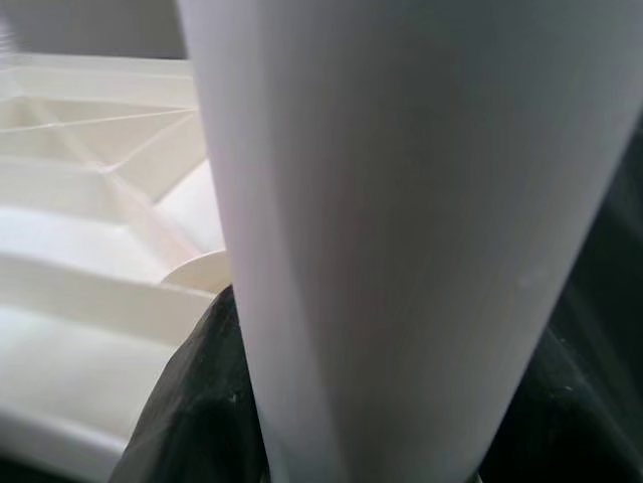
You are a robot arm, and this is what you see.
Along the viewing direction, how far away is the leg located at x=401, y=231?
Depth: 0.051m.
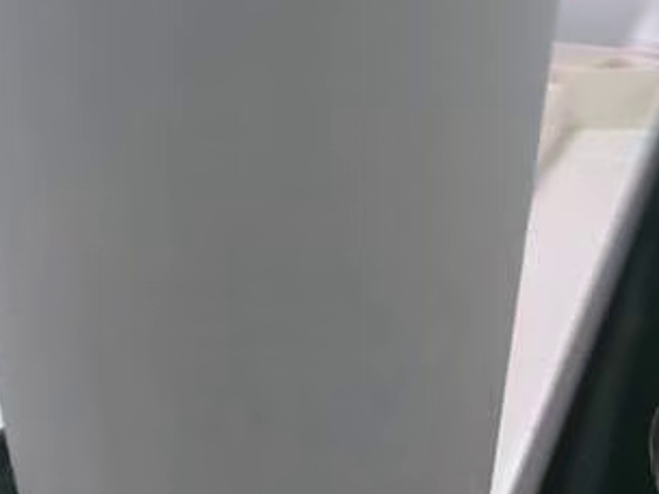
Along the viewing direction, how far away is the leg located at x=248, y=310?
Depth: 0.052m.
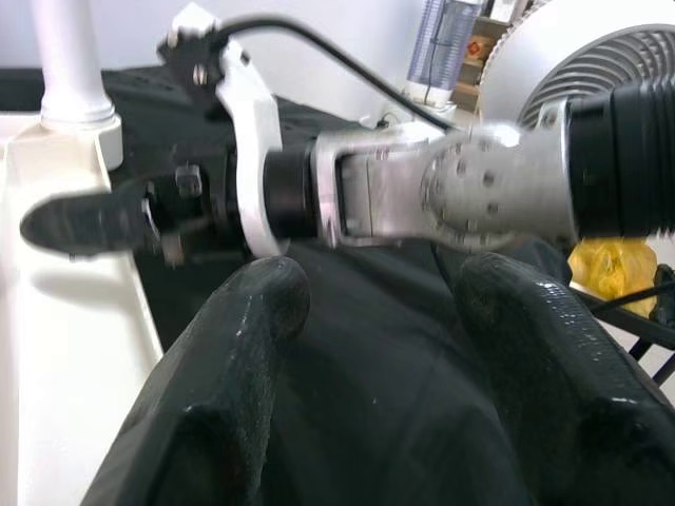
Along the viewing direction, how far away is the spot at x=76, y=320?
Depth: 0.192m.
